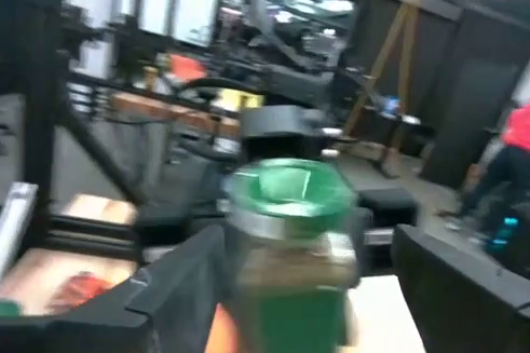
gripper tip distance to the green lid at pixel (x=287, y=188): 0.030 metres
